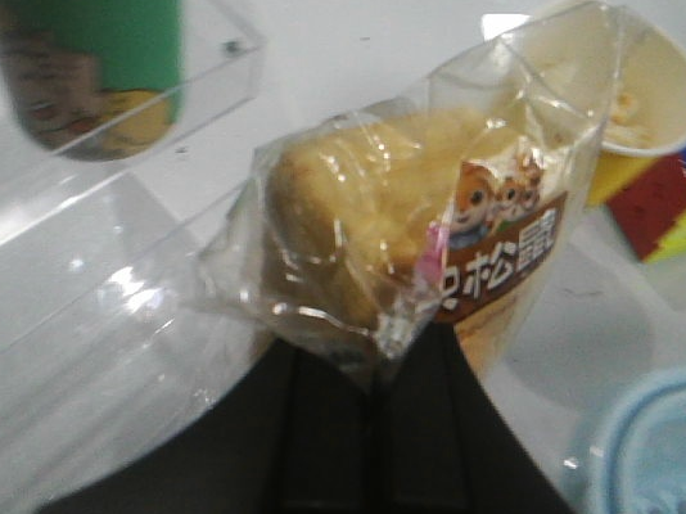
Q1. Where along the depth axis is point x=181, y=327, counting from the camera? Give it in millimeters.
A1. Somewhere near 431 mm.

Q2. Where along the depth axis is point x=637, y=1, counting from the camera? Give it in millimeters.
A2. Somewhere near 686 mm.

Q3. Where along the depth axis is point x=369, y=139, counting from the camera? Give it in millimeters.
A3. Somewhere near 125 mm.

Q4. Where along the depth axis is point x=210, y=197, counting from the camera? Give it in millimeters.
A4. Somewhere near 482 mm.

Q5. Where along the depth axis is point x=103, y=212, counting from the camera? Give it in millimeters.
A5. Somewhere near 461 mm.

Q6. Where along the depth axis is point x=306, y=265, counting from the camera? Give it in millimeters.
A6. Somewhere near 109 mm.

